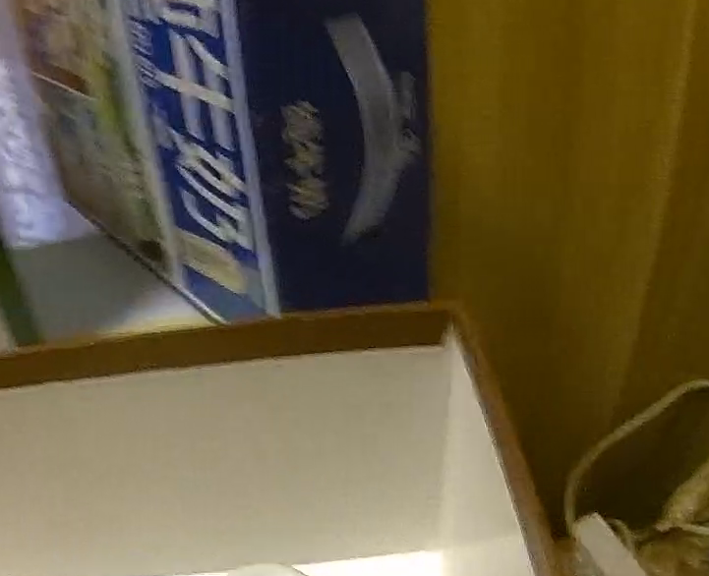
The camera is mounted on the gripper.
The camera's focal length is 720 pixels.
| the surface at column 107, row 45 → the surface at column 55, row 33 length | 7.1 cm |
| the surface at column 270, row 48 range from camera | 25.1 cm |
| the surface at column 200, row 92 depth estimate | 27.9 cm |
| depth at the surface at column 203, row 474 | 22.1 cm |
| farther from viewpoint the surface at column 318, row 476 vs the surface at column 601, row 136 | the surface at column 601, row 136 |
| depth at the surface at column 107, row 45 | 32.7 cm |
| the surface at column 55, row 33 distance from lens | 37.3 cm |
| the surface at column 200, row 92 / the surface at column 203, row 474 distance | 14.8 cm |
